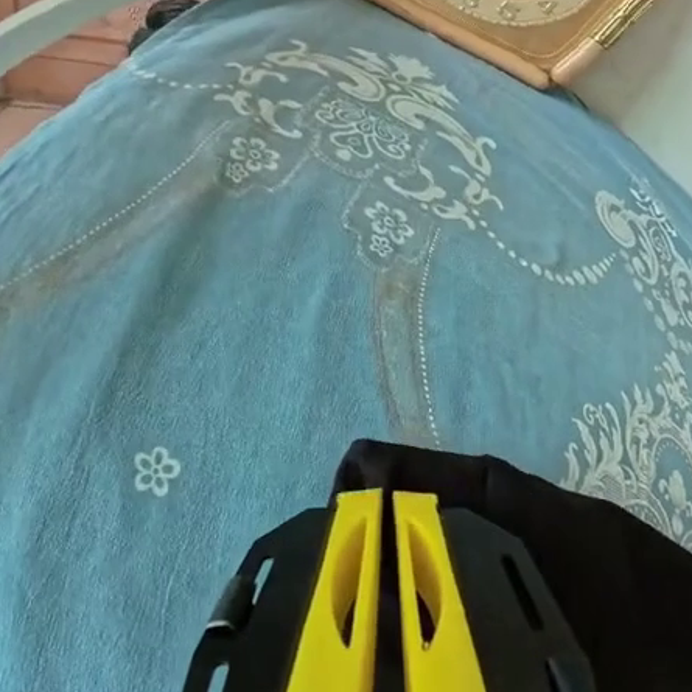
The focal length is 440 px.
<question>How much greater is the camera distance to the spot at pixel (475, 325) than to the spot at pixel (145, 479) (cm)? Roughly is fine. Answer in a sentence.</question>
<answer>Seen from the camera, the spot at pixel (475, 325) lies further off than the spot at pixel (145, 479) by about 10 cm.</answer>
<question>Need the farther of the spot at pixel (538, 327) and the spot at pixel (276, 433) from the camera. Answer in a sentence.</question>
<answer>Of the pair the spot at pixel (538, 327) and the spot at pixel (276, 433), the one farther out is the spot at pixel (538, 327).</answer>
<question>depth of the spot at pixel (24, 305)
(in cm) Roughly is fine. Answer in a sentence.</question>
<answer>Judging by eye, the spot at pixel (24, 305) is 20 cm from the camera.</answer>
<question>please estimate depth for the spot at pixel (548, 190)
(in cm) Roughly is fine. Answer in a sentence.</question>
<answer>The camera depth at the spot at pixel (548, 190) is 40 cm.</answer>
